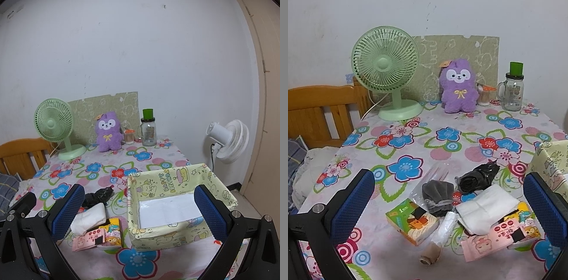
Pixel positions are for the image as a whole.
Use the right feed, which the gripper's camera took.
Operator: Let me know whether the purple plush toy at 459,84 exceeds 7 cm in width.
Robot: yes
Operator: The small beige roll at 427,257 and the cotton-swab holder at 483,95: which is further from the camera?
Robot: the cotton-swab holder
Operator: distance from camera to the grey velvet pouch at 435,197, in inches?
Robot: 10.7 in
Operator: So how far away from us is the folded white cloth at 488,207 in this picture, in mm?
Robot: 241 mm
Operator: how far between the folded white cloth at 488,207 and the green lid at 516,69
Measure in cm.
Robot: 52.5 cm
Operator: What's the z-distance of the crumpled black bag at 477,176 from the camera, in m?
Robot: 0.302 m
